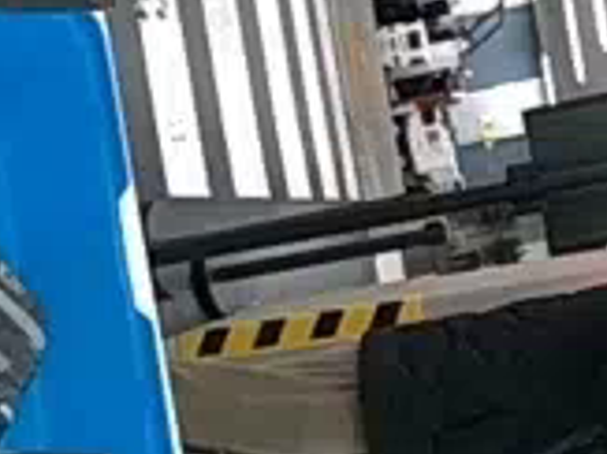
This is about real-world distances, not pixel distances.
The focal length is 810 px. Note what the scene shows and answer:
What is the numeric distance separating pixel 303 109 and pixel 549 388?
12.583ft

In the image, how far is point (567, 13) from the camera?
6.64 meters

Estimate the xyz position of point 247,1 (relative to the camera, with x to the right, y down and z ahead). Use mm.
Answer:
(-272, -1162, 4235)

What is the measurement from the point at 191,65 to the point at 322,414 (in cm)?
206.1

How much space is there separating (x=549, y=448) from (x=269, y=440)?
1.714ft

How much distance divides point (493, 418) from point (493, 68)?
581.2cm

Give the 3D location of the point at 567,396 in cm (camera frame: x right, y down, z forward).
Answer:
(47.7, 30.6, 140.7)

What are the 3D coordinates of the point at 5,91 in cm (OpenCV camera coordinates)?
(-18.2, -8.4, 52.7)

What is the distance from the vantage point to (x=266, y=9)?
4601 mm

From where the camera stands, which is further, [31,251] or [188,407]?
[188,407]

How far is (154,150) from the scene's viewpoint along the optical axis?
276.7 cm

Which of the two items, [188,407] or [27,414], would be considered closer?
[27,414]

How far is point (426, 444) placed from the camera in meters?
1.47

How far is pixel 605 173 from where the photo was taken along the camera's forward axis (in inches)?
65.38

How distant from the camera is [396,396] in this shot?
148.8 centimetres

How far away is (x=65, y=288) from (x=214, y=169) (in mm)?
2800

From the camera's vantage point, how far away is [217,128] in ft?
11.29

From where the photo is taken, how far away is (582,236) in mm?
1742

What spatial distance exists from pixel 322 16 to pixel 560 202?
15.329ft

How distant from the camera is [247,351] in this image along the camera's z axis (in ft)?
8.44

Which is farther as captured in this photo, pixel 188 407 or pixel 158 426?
pixel 188 407
